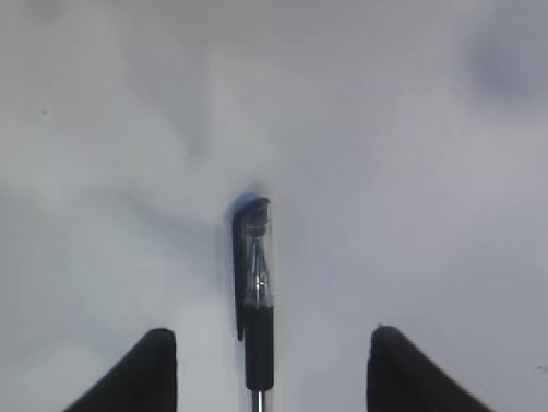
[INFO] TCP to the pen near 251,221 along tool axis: 6 centimetres
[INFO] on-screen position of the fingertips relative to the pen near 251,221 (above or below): below
